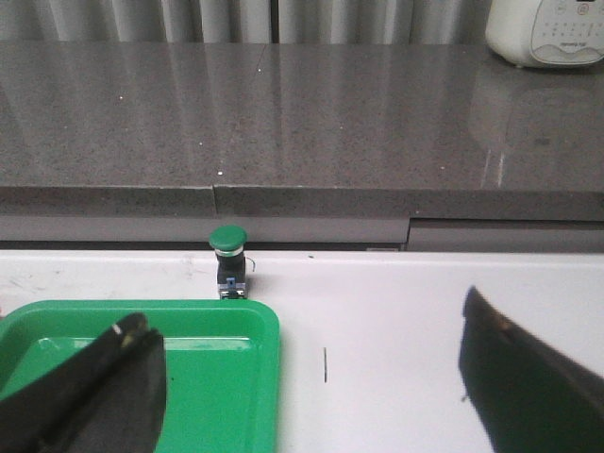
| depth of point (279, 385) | 413 mm. |
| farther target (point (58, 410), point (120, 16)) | Point (120, 16). |
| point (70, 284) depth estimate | 520 mm. |
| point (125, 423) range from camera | 97 mm. |
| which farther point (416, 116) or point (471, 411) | Point (416, 116). |
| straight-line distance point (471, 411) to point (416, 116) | 422 mm. |
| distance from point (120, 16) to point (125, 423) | 1088 mm. |
